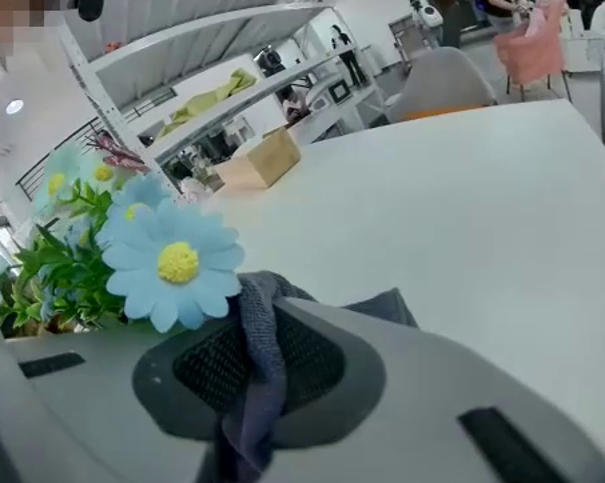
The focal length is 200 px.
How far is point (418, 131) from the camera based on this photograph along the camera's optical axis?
27.7 cm

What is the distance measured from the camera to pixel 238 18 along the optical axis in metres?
0.614

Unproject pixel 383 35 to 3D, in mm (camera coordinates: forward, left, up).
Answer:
(3199, -2213, 4649)

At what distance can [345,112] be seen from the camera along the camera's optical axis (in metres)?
1.277

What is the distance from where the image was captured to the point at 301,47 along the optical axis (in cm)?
152.8

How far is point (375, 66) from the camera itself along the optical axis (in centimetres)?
391.5

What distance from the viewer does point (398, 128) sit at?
31.2 centimetres

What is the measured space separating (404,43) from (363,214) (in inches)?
227.07

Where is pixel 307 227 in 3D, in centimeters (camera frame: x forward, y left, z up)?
(25.6, -0.7, 1.7)

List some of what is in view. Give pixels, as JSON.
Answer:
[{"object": "cloth", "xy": [249, 426]}]

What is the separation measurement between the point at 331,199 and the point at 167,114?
8000 mm

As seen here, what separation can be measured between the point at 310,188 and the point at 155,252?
10.87 inches

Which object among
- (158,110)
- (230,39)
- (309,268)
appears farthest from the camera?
(158,110)

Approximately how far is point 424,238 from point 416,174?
97 mm

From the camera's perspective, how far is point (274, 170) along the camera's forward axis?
1.284 ft

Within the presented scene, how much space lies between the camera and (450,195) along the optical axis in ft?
0.592

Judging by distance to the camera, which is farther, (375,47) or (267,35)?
(375,47)

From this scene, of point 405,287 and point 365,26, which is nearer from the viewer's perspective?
point 405,287
